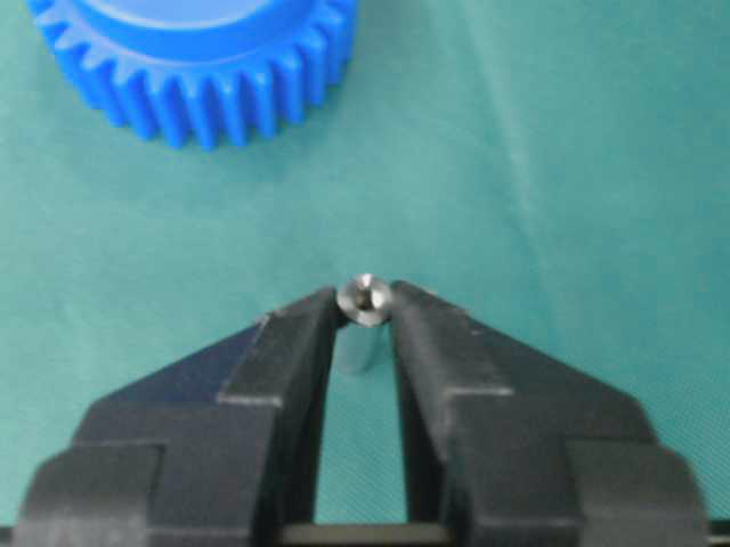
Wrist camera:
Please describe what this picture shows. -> The picture shows dark gripper fingers around a small silvery cylindrical part above a green surface, with a blue toothed object partly visible at the top left.
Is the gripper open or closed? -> Nearly closed, around a small part
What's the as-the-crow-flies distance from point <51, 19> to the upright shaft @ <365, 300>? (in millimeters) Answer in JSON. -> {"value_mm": 116}
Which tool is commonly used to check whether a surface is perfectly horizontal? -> A spirit level
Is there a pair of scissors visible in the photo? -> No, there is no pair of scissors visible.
